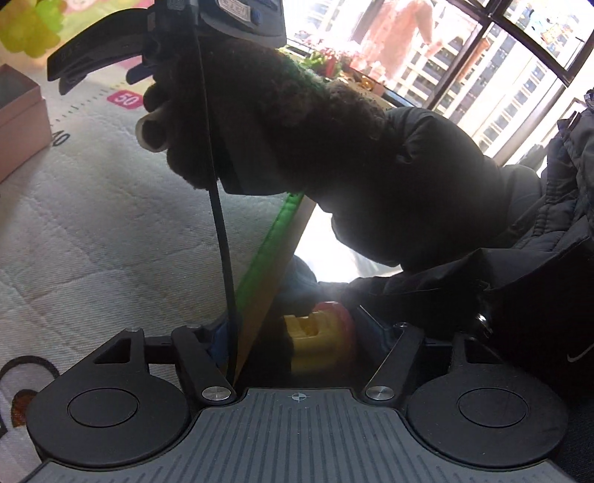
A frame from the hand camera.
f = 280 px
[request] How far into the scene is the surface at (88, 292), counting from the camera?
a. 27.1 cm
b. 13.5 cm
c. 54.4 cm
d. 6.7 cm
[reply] b.
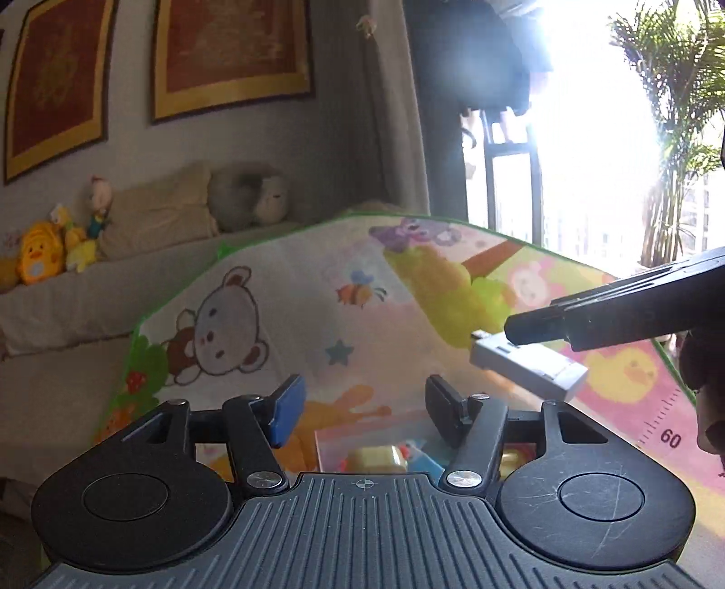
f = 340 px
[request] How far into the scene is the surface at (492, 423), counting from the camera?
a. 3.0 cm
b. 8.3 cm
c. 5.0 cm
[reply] b.
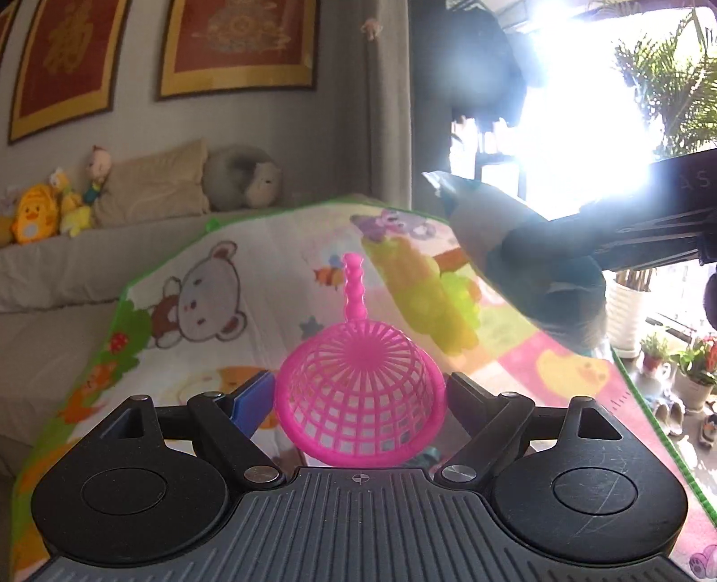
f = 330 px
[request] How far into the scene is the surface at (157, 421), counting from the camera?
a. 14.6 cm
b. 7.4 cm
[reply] b.
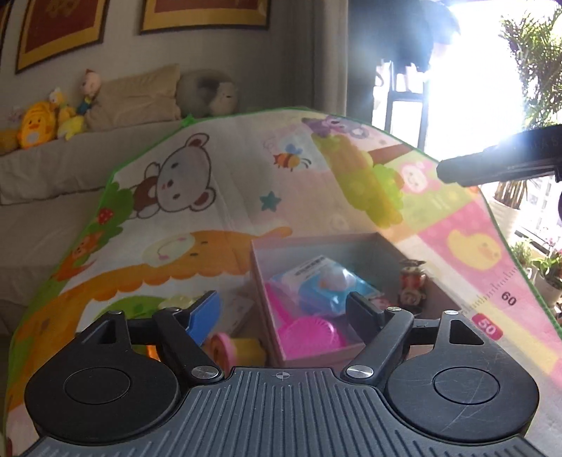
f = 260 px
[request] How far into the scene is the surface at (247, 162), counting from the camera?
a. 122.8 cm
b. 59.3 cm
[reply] b.
